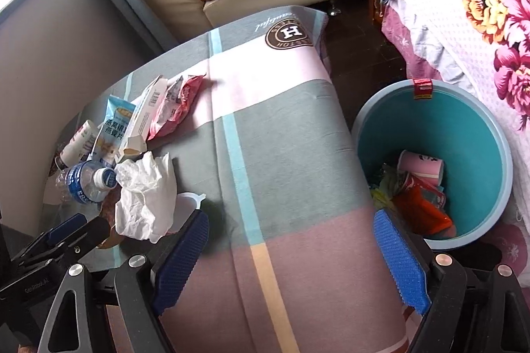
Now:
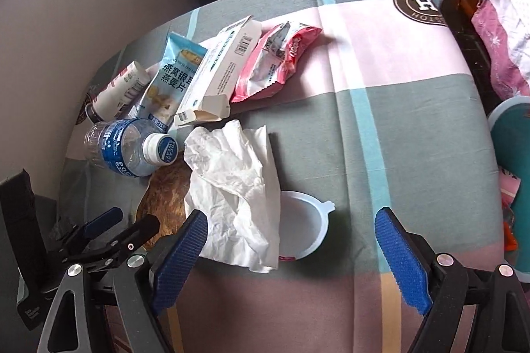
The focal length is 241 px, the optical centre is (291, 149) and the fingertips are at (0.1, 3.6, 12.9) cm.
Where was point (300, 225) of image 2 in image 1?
[188, 214]
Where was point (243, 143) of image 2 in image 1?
[152, 165]
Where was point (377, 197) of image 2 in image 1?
[240, 188]
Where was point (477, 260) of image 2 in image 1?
[337, 227]
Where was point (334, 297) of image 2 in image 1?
[220, 269]
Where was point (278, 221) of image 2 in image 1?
[173, 212]
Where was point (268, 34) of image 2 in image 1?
[169, 88]
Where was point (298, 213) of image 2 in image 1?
[186, 205]
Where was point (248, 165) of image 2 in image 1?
[154, 178]
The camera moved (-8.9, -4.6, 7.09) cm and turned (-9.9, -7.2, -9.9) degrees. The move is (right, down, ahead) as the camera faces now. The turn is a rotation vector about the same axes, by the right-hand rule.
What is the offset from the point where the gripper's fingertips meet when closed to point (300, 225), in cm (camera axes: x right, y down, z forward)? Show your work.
Match in image 1: (188, 214)
Lens distortion: too large to triangulate
Depth by eye ≈ 17.1 cm
Right of the camera ≈ 0.6 cm
Down from the camera ≈ 5.6 cm
Offset = (right, down, depth) - fingertips = (0.6, 5.6, 17.1) - (0.1, 3.6, 12.9) = (0.5, 2.0, 4.2) cm
Would closing now pinch that exact spot? no
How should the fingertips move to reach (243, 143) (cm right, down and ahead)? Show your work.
Match in image 1: (152, 165)
Lens distortion: too large to triangulate
Depth by eye ≈ 19.0 cm
Right of the camera = (x - centre x) × depth / focal length = (243 - 291) × 19.0 / 241 = -3.8 cm
Down from the camera = (y - centre y) × depth / focal length = (143 - 149) × 19.0 / 241 = -0.5 cm
Offset = (right, down, depth) - fingertips = (-3.8, -0.5, 19.0) - (0.1, 3.6, 12.9) = (-3.9, -4.1, 6.1) cm
Would closing now pinch that exact spot? no
